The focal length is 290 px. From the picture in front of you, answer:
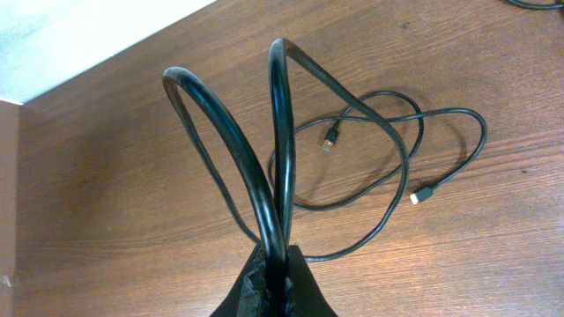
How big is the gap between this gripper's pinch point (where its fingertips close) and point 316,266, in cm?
31.4

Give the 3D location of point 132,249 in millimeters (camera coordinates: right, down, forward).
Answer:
(-269, 163, 509)

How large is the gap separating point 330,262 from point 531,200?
0.788 feet

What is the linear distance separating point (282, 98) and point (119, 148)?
57.8cm

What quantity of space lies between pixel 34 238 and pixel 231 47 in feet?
1.94

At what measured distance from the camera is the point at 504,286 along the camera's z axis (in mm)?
307

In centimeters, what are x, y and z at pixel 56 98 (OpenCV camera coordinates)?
(-53.5, -14.4, 67.0)

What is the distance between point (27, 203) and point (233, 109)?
1.829 feet

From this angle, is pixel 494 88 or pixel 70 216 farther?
pixel 70 216

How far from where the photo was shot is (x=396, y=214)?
1.178 ft

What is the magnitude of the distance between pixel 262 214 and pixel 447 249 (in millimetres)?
335

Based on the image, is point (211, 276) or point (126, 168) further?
point (126, 168)

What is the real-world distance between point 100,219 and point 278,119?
0.60 metres

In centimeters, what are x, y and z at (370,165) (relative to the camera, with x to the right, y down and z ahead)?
(11.7, 0.9, 38.0)

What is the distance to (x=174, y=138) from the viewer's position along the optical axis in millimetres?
514

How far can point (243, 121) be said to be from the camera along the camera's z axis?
46.6cm

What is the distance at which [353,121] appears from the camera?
1.306 feet

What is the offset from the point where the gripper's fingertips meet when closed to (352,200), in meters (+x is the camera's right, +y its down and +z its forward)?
(0.093, 0.021, 0.285)

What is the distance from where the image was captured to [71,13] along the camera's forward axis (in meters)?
0.50

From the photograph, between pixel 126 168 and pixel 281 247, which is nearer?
pixel 281 247

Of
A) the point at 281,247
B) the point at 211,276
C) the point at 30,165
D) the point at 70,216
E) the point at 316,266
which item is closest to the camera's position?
the point at 281,247

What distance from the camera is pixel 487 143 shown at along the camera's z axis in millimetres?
334

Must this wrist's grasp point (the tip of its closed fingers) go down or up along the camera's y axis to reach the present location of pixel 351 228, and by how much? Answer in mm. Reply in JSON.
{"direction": "down", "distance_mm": 58}

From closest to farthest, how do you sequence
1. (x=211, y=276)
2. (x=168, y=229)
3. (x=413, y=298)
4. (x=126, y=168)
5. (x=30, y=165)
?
(x=413, y=298) < (x=211, y=276) < (x=168, y=229) < (x=126, y=168) < (x=30, y=165)

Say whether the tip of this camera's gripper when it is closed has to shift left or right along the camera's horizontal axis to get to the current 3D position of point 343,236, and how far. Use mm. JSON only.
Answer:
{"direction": "right", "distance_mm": 81}

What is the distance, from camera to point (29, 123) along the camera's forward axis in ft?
2.28

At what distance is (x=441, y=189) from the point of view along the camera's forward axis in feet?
1.13
